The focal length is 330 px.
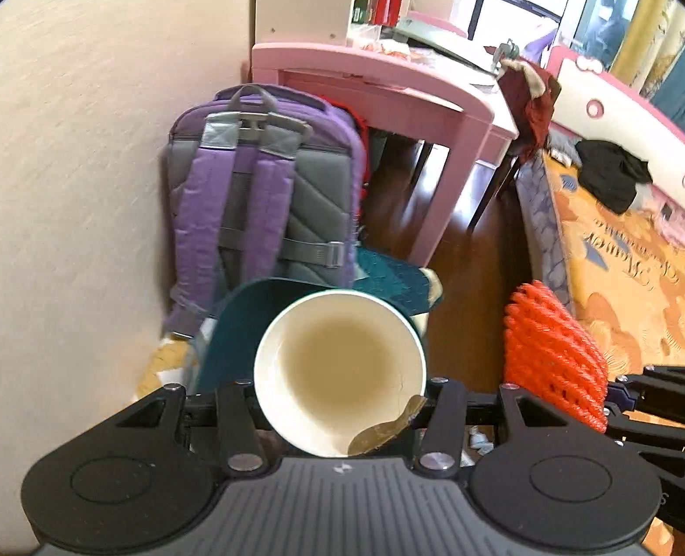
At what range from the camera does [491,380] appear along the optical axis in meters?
1.023

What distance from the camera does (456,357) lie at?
3.487 ft

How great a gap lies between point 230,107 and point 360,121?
0.994 feet

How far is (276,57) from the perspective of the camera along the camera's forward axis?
0.533 metres

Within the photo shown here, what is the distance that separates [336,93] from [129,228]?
18.31 inches

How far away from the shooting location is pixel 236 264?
0.535 meters

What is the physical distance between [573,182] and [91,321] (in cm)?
166.3

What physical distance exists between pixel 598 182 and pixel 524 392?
161.1cm

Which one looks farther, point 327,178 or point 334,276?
point 334,276

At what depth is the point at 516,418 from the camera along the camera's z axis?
7.1 cm

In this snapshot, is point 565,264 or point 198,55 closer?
point 198,55

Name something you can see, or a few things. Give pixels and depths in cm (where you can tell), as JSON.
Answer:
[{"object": "dark teal trash bin", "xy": [240, 328], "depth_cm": 38.3}, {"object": "paper cup", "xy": [338, 374], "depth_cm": 11.1}, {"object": "pink desk", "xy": [388, 92], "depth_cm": 56.4}, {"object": "orange cover", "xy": [629, 266]}]

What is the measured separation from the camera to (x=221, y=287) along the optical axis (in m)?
0.558

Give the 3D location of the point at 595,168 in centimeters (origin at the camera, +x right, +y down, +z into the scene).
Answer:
(120.2, -53.3, 114.5)

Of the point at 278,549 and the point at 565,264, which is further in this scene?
the point at 565,264

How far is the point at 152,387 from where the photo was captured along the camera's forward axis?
529 mm

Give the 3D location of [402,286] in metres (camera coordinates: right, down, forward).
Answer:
(0.136, 0.019, 0.736)

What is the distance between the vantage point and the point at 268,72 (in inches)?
22.19
